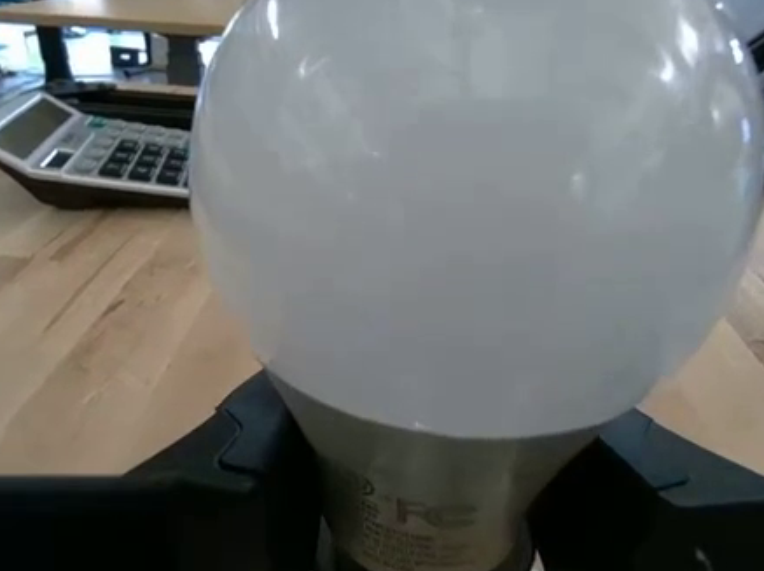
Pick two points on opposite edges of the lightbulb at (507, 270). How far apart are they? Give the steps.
Physical span ≈ 5.4 cm
Edges: (210, 270), (742, 270)
Span in pixels = 742 - 210 = 532 px
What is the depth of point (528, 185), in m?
0.047
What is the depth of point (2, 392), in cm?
18.2
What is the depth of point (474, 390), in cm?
5.3
